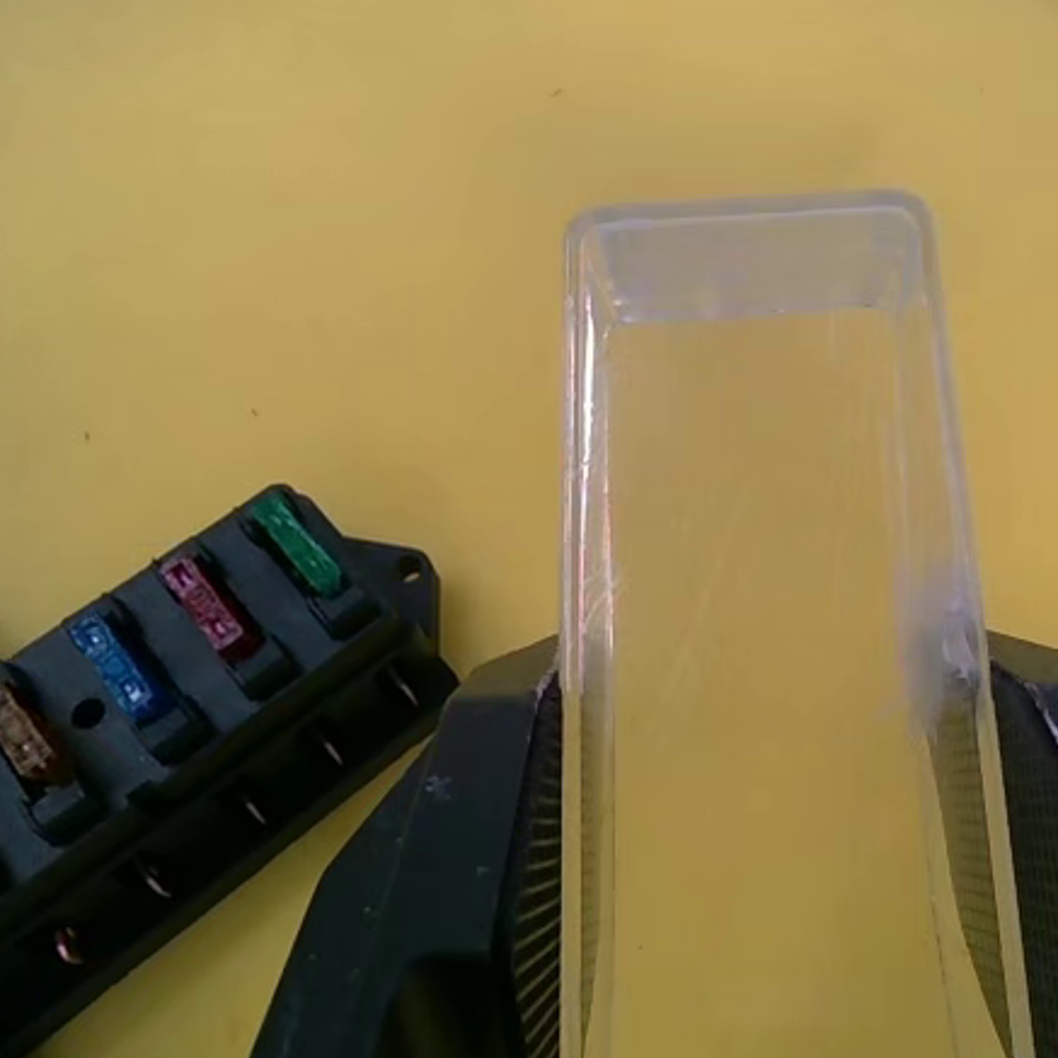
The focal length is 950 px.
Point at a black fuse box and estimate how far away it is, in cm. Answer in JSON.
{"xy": [129, 763], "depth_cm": 13.5}
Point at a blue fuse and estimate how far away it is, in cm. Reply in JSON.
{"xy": [141, 696], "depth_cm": 13.7}
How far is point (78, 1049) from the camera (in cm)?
14.4
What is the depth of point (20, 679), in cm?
14.1
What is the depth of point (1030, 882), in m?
0.07
